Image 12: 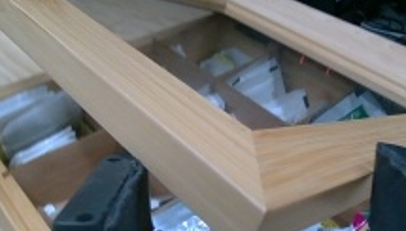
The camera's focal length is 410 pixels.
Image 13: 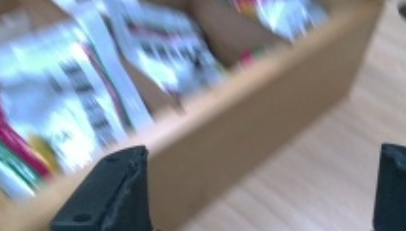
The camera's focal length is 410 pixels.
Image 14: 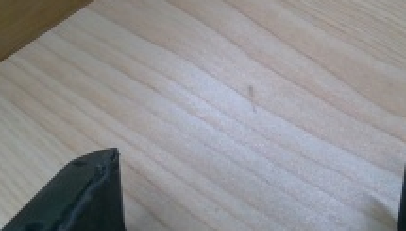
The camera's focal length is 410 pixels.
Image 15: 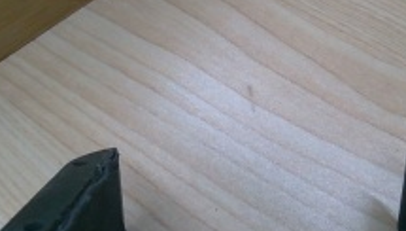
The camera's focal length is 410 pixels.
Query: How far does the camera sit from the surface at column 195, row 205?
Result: Somewhere near 4.2 in.
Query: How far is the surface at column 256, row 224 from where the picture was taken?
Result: Roughly 4.0 in from the viewpoint.
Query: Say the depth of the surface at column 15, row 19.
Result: It's roughly 5.2 in from the lens.
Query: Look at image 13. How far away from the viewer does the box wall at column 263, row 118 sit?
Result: Its depth is about 8.0 in.
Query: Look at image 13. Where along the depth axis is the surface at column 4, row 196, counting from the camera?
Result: Looks like 5.2 in.
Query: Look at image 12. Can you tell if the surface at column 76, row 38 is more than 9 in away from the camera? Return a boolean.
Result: False
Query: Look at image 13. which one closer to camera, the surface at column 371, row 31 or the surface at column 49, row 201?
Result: Should be the surface at column 49, row 201.
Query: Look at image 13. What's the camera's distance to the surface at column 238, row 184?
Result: Approximately 9.0 in.
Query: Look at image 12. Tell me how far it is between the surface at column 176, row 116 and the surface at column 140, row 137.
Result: 0.4 in or so.
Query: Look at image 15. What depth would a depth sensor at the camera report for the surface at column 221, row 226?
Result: Depth: 4.0 in.
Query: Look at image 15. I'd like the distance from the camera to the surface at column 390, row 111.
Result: It's 4.7 in away.
